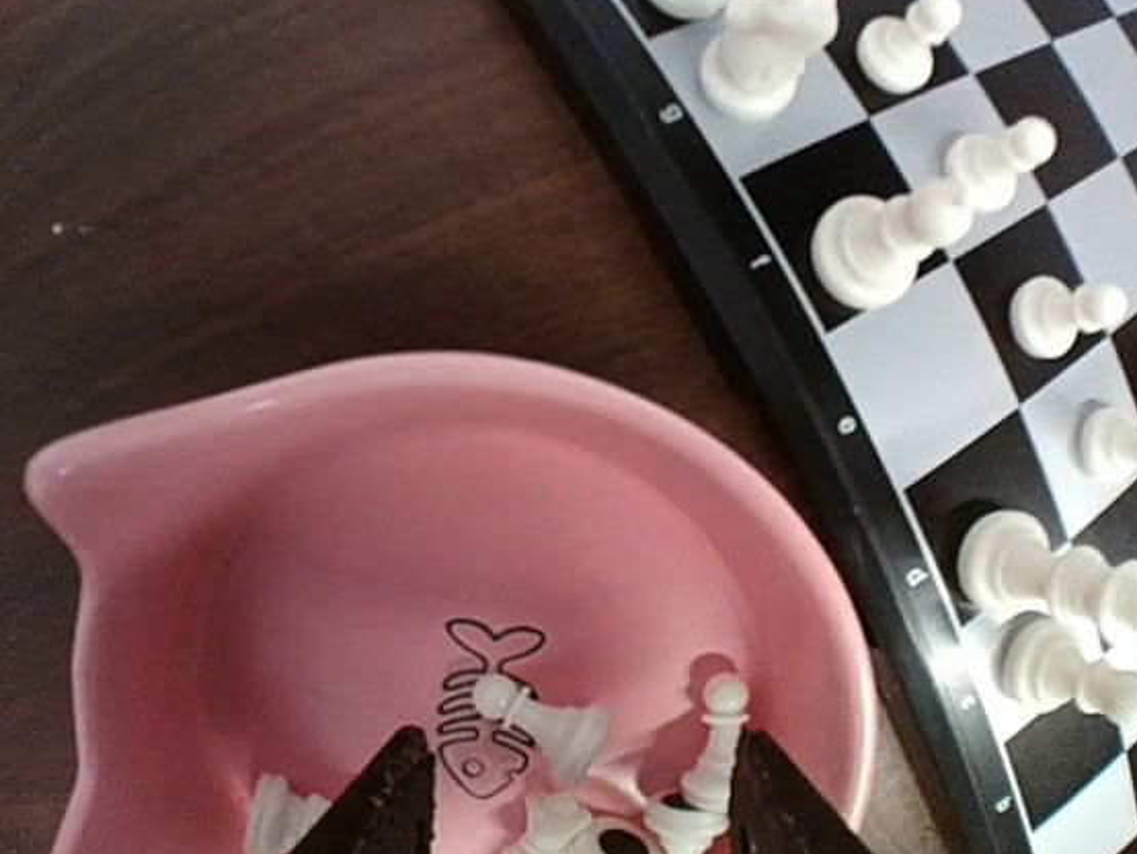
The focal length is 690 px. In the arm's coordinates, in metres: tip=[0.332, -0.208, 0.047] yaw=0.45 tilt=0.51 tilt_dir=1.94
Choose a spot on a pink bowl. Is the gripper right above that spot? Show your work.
Pink bowl: at (315, 549)
Spot straight below the gripper: (580, 715)
Offset right in the image ≈ -0.048 m
Offset up in the image ≈ 0.029 m
Image right, in the arm's axes = (cos(yaw), sin(yaw)) = (cos(0.45), sin(0.45)) = (0.900, 0.435)
Image up, in the arm's axes = (-sin(yaw), cos(yaw)) = (-0.435, 0.900)
Move = offset right × image right + offset up × image up = -0.048 × (0.900, 0.435) + 0.029 × (-0.435, 0.900) = (-0.056, 0.005) m
Target = tip + move = (0.332, -0.208) + (-0.056, 0.005) = (0.276, -0.203) m
Distance to move = √((-0.056)² + 0.005²) = 0.056 m
Lined up (within 0.02 m)? 0.056 ≥ 0.02, so no
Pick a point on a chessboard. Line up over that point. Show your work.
Chessboard: at (916, 415)
Spot straight below the gripper: (580, 715)
Offset right in the image ≈ 0.061 m
Offset up in the image ≈ 0.053 m
Image right, in the arm's axes = (cos(yaw), sin(yaw)) = (cos(0.45), sin(0.45)) = (0.900, 0.435)
Image up, in the arm's axes = (-sin(yaw), cos(yaw)) = (-0.435, 0.900)
Move = offset right × image right + offset up × image up = 0.061 × (0.900, 0.435) + 0.053 × (-0.435, 0.900) = (0.032, 0.074) m
Target = tip + move = (0.332, -0.208) + (0.032, 0.074) = (0.364, -0.134) m
Distance to move = √(0.032² + 0.074²) = 0.081 m
Already lined up (within 0.02 m)? 0.081 ≥ 0.02, so no
